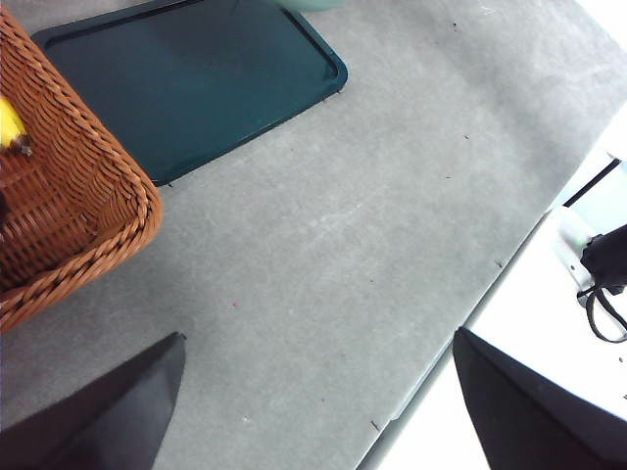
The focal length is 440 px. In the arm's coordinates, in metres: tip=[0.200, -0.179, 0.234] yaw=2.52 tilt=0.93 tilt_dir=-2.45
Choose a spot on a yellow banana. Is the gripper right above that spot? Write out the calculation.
Yellow banana: pixel (14, 137)
Spot straight below the gripper: (220, 433)
Error right in the picture ≈ -0.155 m
Error up in the picture ≈ 0.160 m
Picture right, in the arm's axes = (cos(yaw), sin(yaw)) = (cos(2.52), sin(2.52)) = (-0.813, 0.582)
Picture up, in the arm's axes = (-sin(yaw), cos(yaw)) = (-0.582, -0.813)
Move = error right * picture right + error up * picture up = -0.155 * (-0.813, 0.582) + 0.160 * (-0.582, -0.813) = (0.033, -0.220) m
Goal = tip + move = (0.200, -0.179) + (0.033, -0.220) = (0.233, -0.399) m
Length of the move = sqrt(0.033^2 + (-0.220)^2) = 0.222 m
Lined up (within 0.02 m)? 0.222 >= 0.02, so no
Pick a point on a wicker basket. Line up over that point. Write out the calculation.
Wicker basket: pixel (85, 206)
Spot straight below the gripper: (220, 433)
Error right in the picture ≈ -0.112 m
Error up in the picture ≈ 0.137 m
Picture right, in the arm's axes = (cos(yaw), sin(yaw)) = (cos(2.52), sin(2.52)) = (-0.813, 0.582)
Picture up, in the arm's axes = (-sin(yaw), cos(yaw)) = (-0.582, -0.813)
Move = error right * picture right + error up * picture up = -0.112 * (-0.813, 0.582) + 0.137 * (-0.582, -0.813) = (0.011, -0.177) m
Goal = tip + move = (0.200, -0.179) + (0.011, -0.177) = (0.211, -0.356) m
Length of the move = sqrt(0.011^2 + (-0.177)^2) = 0.177 m
Already lined up (within 0.02 m)? 0.177 >= 0.02, so no
